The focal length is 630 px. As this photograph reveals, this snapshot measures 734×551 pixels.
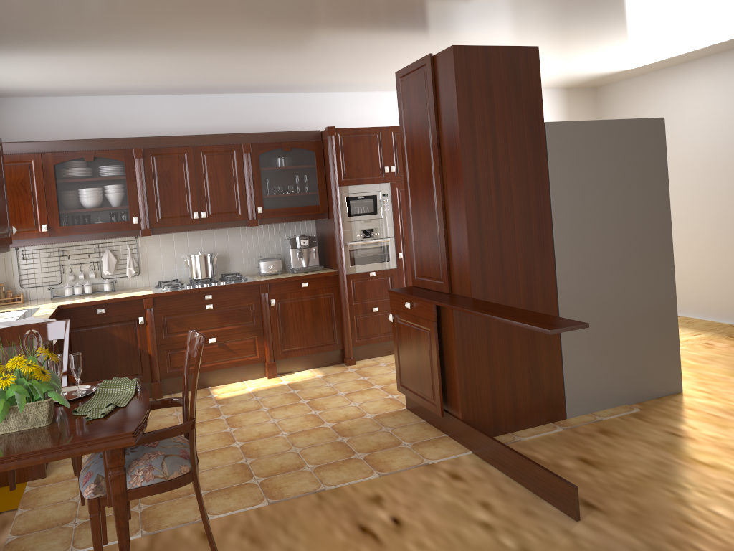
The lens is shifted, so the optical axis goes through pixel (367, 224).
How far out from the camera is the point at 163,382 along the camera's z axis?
16.2 ft

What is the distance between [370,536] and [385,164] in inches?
137

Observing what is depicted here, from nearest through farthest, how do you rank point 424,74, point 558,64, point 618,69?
point 424,74 → point 558,64 → point 618,69

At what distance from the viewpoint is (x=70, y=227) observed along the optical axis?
480cm

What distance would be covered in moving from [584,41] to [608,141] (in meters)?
1.28

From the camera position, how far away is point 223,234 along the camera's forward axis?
5664mm

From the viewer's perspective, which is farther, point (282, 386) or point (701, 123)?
point (701, 123)

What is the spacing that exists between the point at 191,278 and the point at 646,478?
365 cm

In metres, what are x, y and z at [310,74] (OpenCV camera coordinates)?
(-0.46, -1.22, 5.13)

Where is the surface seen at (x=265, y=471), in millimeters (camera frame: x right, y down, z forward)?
(-538, 1304, 3359)

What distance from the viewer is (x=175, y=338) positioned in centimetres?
496

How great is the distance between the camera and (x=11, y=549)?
9.02 feet

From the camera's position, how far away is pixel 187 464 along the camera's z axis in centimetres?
217

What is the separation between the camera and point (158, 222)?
5023 millimetres

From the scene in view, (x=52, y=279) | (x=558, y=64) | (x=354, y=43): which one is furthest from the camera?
(x=558, y=64)

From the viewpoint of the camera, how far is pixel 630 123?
3907 mm

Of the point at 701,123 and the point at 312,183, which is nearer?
the point at 312,183

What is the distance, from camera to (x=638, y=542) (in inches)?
95.6

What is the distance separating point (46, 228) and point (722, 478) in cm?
455

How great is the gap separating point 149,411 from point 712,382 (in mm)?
3703

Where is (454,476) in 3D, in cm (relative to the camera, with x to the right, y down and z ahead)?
(43, 124, 312)

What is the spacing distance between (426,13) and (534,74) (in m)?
0.72

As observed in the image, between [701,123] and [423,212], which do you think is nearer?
[423,212]
